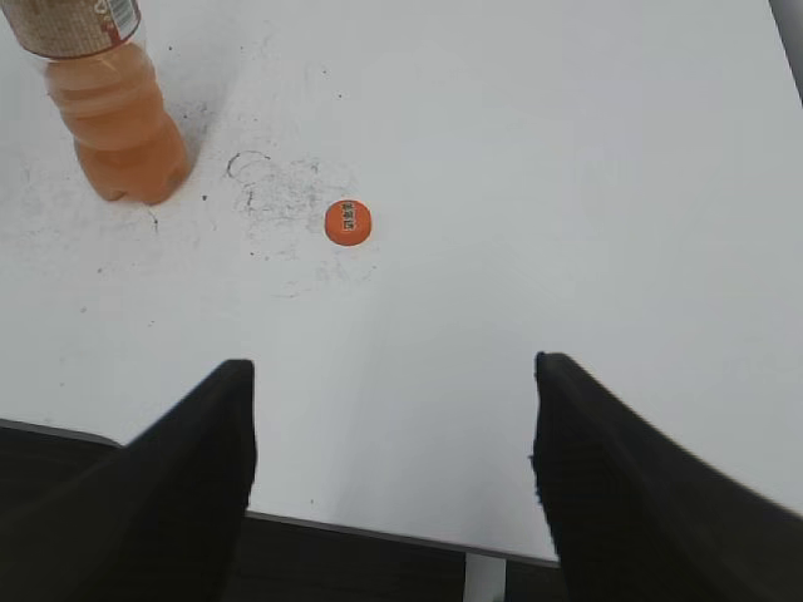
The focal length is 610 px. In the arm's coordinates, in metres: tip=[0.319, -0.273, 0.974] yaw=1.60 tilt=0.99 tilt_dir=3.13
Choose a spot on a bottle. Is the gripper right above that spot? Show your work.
Bottle: pixel (104, 90)
Where the gripper would land: (368, 559)
Offset right in the picture ≈ -0.139 m
Offset up in the picture ≈ 0.209 m
Picture right, in the arm's axes = (cos(yaw), sin(yaw)) = (cos(1.60), sin(1.60)) = (-0.029, 1.000)
Picture up, in the arm's axes = (-sin(yaw), cos(yaw)) = (-1.000, -0.029)
Move = offset right × picture right + offset up × picture up = -0.139 × (-0.029, 1.000) + 0.209 × (-1.000, -0.029) = (-0.205, -0.145) m
Target = tip + move = (0.319, -0.273) + (-0.205, -0.145) = (0.114, -0.418) m
Distance to move = √((-0.205)² + (-0.145)²) = 0.251 m
Lined up (within 0.02 m)? 0.251 ≥ 0.02, so no
